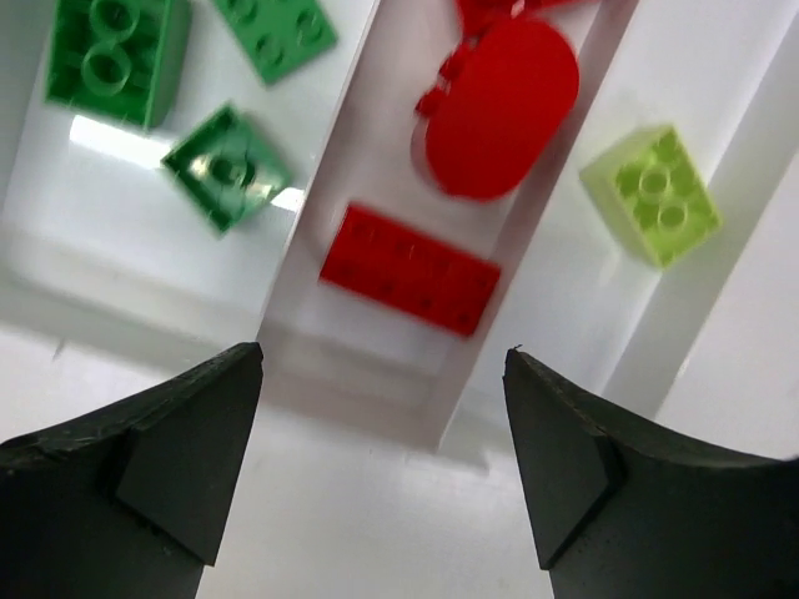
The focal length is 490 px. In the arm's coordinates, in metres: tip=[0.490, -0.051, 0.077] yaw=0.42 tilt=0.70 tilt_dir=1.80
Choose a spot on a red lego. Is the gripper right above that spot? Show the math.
Red lego: pixel (383, 261)
Spot straight below the gripper: (364, 317)
Error right in the image ~ 0.005 m
Error up in the image ~ 0.026 m
Image right, in the arm's axes = (cos(yaw), sin(yaw)) = (cos(0.42), sin(0.42)) = (0.913, 0.408)
Image up, in the arm's axes = (-sin(yaw), cos(yaw)) = (-0.408, 0.913)
Move = error right * image right + error up * image up = 0.005 * (0.913, 0.408) + 0.026 * (-0.408, 0.913) = (-0.006, 0.026) m
Target = tip + move = (0.490, -0.051) + (-0.006, 0.026) = (0.484, -0.025) m
Length of the move = sqrt((-0.006)**2 + 0.026**2) = 0.027 m
Lined up (within 0.02 m)? 0.027 >= 0.02, so no
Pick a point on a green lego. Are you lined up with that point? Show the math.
Green lego: pixel (644, 186)
Spot straight below the gripper: (364, 317)
Error right in the image ~ 0.106 m
Error up in the image ~ 0.053 m
Image right, in the arm's axes = (cos(yaw), sin(yaw)) = (cos(0.42), sin(0.42)) = (0.913, 0.408)
Image up, in the arm's axes = (-sin(yaw), cos(yaw)) = (-0.408, 0.913)
Move = error right * image right + error up * image up = 0.106 * (0.913, 0.408) + 0.053 * (-0.408, 0.913) = (0.075, 0.092) m
Target = tip + move = (0.490, -0.051) + (0.075, 0.092) = (0.565, 0.041) m
Length of the move = sqrt(0.075**2 + 0.092**2) = 0.119 m
Lined up (within 0.02 m)? 0.119 >= 0.02, so no
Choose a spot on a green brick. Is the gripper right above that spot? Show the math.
Green brick: pixel (229, 169)
Spot straight below the gripper: (364, 317)
Error right in the image ~ -0.048 m
Error up in the image ~ 0.059 m
Image right, in the arm's axes = (cos(yaw), sin(yaw)) = (cos(0.42), sin(0.42)) = (0.913, 0.408)
Image up, in the arm's axes = (-sin(yaw), cos(yaw)) = (-0.408, 0.913)
Move = error right * image right + error up * image up = -0.048 * (0.913, 0.408) + 0.059 * (-0.408, 0.913) = (-0.068, 0.034) m
Target = tip + move = (0.490, -0.051) + (-0.068, 0.034) = (0.422, -0.017) m
Length of the move = sqrt((-0.068)**2 + 0.034**2) = 0.076 m
Lined up (within 0.02 m)? 0.076 >= 0.02, so no
